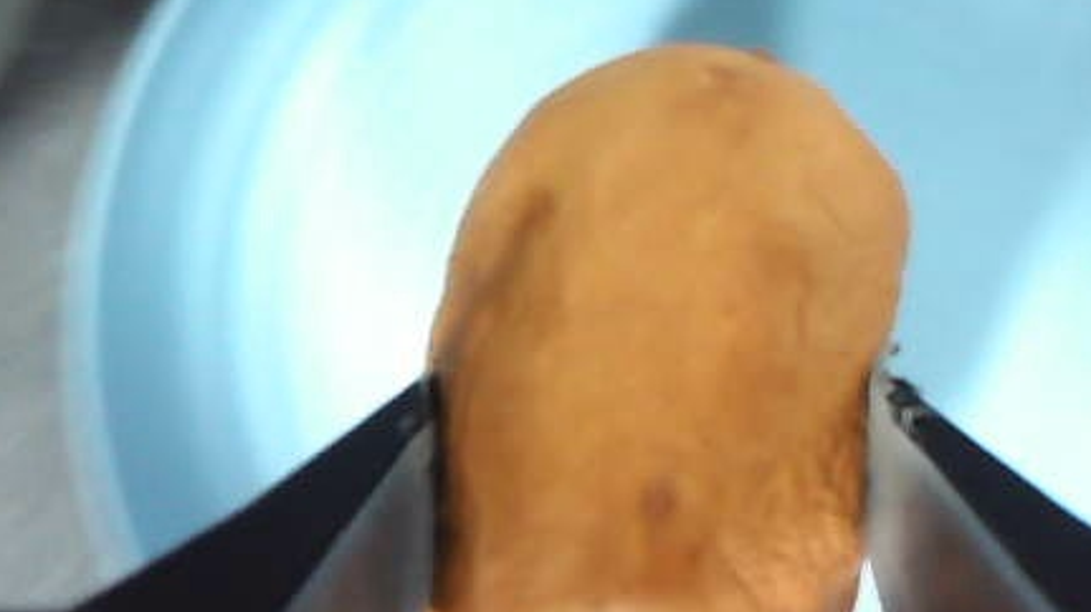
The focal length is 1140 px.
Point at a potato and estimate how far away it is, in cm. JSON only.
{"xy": [667, 314], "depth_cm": 11.3}
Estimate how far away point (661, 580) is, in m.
0.105
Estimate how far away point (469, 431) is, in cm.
11.4
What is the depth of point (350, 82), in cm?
17.9
